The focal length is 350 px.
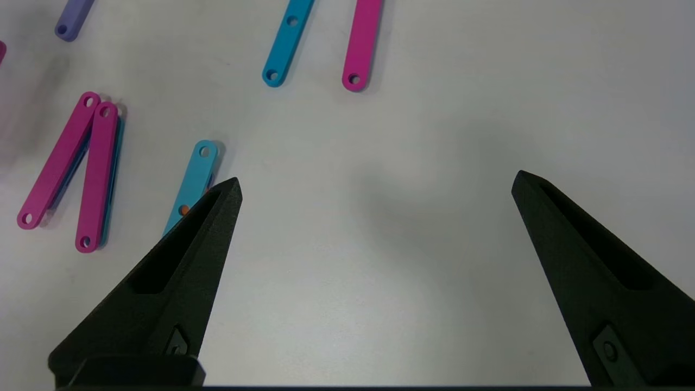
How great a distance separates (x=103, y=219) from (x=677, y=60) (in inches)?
18.33

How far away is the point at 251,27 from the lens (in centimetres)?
31.0

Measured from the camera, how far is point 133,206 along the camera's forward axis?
0.981 feet

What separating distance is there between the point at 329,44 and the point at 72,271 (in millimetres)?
291

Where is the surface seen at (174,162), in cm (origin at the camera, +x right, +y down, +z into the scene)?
(-15.0, -3.2, 30.0)

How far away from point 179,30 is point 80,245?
0.674 ft

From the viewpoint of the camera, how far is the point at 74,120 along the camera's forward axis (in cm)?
30.5

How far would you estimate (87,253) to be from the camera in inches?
11.73

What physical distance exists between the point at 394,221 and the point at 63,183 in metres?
0.287

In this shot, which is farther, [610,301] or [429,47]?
[429,47]

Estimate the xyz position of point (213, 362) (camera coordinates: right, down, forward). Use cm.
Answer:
(-10.4, 12.4, 26.8)

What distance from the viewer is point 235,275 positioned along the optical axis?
27.7cm

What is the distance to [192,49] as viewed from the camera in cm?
31.5

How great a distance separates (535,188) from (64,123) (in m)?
0.388

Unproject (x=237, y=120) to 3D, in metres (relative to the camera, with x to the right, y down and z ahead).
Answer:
(-0.096, -0.067, 0.298)

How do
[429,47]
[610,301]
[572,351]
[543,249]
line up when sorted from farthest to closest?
[429,47] → [572,351] → [543,249] → [610,301]

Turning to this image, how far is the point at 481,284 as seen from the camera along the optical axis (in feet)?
0.830

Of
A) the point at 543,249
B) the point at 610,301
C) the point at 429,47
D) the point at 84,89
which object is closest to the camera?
the point at 610,301

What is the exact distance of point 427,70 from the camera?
283mm

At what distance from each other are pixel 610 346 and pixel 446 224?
18.8 cm

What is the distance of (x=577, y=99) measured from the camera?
0.265m

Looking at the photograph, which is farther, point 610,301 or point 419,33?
point 419,33

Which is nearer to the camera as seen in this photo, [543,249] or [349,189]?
[543,249]
